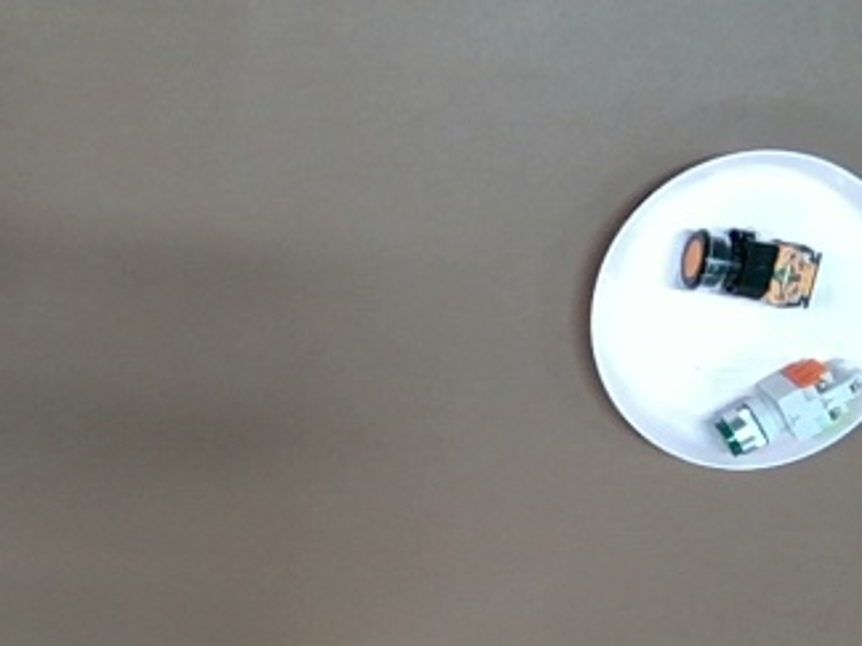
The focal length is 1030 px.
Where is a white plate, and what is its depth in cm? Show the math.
Position in the image: (677, 352)
Edges: (754, 152), (754, 469)
Size in pixels = 469 - 152 = 317 px
Actual size ≈ 18.2 cm
Distance from the camera = focal length × actual size / size in pixels = 1030 × 18.2 / 317 = 59.1 cm
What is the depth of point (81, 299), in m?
0.610
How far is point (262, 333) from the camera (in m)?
0.612
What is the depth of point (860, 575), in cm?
63.9
